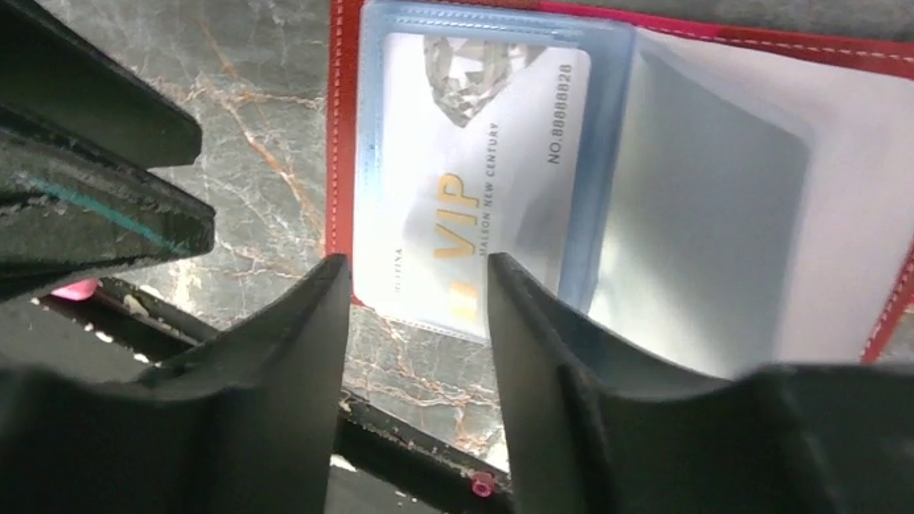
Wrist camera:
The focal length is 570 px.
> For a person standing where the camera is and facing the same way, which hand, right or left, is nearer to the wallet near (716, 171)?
Right.
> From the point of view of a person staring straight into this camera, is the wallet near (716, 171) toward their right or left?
Left.
